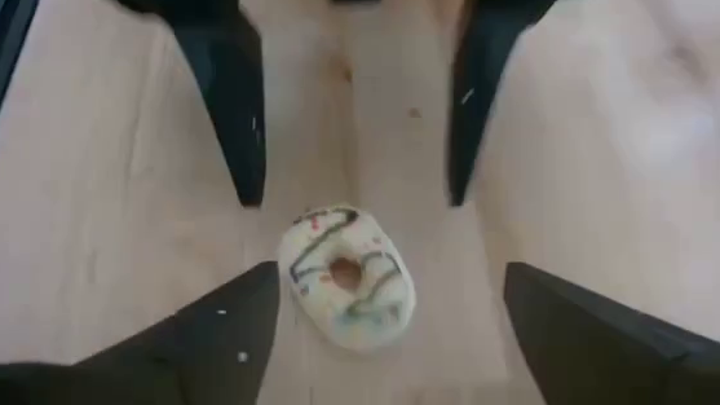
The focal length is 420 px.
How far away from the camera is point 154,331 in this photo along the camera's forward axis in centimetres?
6.8

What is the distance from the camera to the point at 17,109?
0.177 meters

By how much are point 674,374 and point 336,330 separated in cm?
9.7

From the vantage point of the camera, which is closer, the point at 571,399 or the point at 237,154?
the point at 571,399

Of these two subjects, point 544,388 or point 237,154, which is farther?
point 237,154

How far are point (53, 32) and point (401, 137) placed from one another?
0.170m

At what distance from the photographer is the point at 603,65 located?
8.53 inches

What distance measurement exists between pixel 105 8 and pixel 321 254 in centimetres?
17.1

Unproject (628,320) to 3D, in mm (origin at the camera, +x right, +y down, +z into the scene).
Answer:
(47, 21, 74)

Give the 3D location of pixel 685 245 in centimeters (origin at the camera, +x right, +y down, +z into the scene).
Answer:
(13.6, 1.8, 17.4)

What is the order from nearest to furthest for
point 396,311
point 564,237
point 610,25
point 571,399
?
1. point 571,399
2. point 396,311
3. point 564,237
4. point 610,25

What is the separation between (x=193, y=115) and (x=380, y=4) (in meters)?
0.114

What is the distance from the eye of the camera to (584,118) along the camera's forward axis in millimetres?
200

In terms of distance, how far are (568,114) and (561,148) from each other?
0.021 metres

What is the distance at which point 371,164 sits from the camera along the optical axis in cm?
17.8

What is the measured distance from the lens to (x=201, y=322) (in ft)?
0.232

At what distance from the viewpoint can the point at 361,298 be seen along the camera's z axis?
0.458 feet

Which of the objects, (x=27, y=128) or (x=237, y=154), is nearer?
(x=237, y=154)

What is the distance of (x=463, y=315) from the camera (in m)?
0.153

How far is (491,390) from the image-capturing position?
142mm

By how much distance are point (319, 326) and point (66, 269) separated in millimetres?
93

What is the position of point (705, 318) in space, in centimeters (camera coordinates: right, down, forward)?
(13.3, 4.5, 16.0)

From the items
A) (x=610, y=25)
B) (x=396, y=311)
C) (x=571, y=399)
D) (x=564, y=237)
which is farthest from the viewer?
(x=610, y=25)
